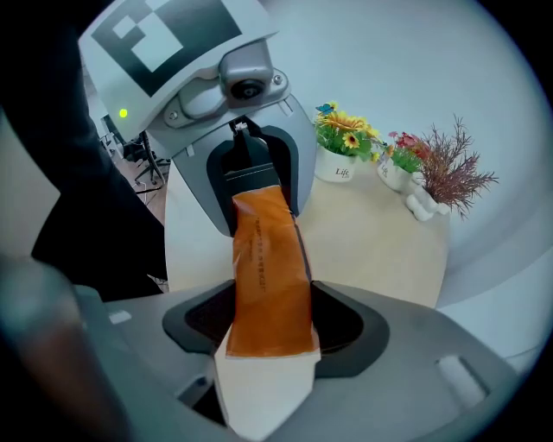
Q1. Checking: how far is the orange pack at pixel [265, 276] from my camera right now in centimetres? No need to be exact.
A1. 11cm

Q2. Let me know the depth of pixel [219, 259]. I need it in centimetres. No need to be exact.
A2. 18cm

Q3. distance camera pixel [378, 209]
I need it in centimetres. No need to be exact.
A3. 28cm

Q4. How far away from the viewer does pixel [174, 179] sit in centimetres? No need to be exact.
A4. 29cm

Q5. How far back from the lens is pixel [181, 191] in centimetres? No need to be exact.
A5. 27cm

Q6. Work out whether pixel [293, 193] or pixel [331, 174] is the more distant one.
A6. Pixel [331, 174]

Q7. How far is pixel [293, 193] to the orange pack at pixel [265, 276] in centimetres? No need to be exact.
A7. 8cm

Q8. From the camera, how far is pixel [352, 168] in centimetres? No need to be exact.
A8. 30cm

